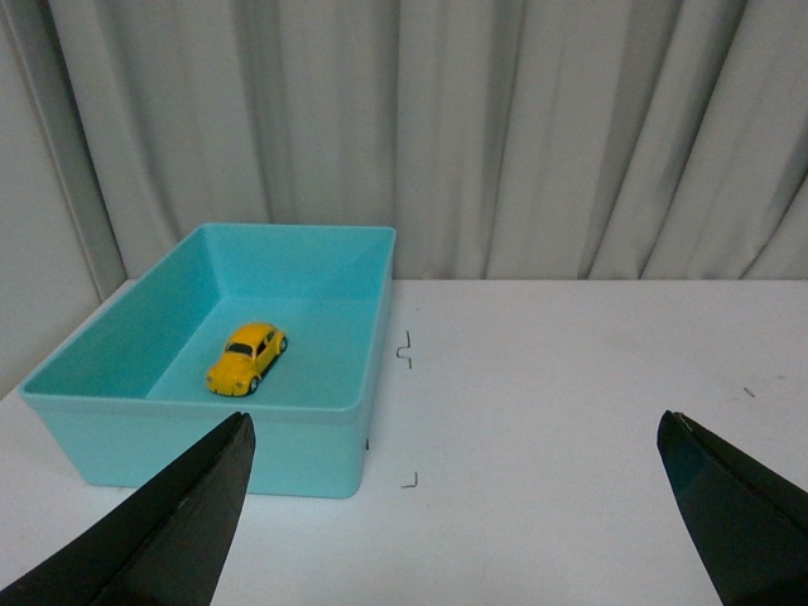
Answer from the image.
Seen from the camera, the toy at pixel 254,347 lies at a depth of 480 millimeters.
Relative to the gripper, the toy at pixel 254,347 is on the left.
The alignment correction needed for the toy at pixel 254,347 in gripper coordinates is 151 millimeters left and 202 millimeters down.
